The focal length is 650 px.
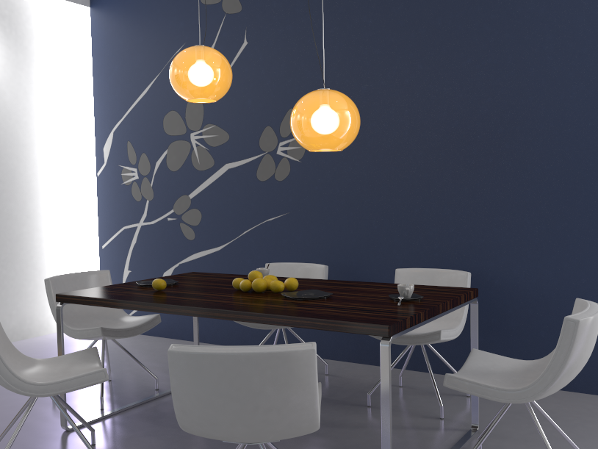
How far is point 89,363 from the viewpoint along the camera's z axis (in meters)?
3.31

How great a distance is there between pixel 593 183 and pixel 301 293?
2.04m

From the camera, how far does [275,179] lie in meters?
5.36

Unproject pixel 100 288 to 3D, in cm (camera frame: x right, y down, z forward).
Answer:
(-117, 38, 385)

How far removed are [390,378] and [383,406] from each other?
118 millimetres

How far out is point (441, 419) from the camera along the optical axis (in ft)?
12.2

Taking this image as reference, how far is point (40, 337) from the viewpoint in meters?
6.29

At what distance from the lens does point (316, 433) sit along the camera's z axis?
3.56m

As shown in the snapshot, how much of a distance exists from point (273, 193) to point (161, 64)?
5.63ft

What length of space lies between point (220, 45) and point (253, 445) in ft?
11.5

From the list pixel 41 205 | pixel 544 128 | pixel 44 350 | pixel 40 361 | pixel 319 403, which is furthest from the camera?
pixel 41 205

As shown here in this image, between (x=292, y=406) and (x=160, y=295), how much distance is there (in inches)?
59.2

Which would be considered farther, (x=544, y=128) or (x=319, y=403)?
(x=544, y=128)

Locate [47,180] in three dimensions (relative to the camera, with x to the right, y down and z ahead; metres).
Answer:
(-2.46, -0.43, 6.42)

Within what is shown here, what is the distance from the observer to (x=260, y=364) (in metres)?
2.12

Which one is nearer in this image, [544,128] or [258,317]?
[258,317]

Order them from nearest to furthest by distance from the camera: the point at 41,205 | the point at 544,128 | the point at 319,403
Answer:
1. the point at 319,403
2. the point at 544,128
3. the point at 41,205

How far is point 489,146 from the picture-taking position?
4382 mm

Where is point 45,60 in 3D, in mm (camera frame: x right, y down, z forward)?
(-2463, -1595, 6402)

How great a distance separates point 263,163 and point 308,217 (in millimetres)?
618

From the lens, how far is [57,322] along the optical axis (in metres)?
3.67

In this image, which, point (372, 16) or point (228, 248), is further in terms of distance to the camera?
point (228, 248)

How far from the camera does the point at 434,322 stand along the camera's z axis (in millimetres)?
4089
